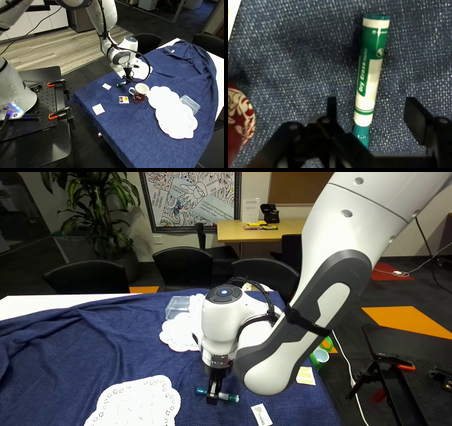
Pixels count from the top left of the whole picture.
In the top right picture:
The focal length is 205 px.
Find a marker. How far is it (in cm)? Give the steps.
Location: (371, 74)
Edges: (357, 78), (379, 81)
Size in pixels = sqrt((379 - 357)**2 + (81 - 78)**2) = 22 px
Actual size ~ 1.8 cm
Depth = focal length * actual size / size in pixels = 205 * 1.8 / 22 = 16.8 cm
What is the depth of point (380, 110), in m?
0.198
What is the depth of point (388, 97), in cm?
19.2
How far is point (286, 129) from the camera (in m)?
0.113
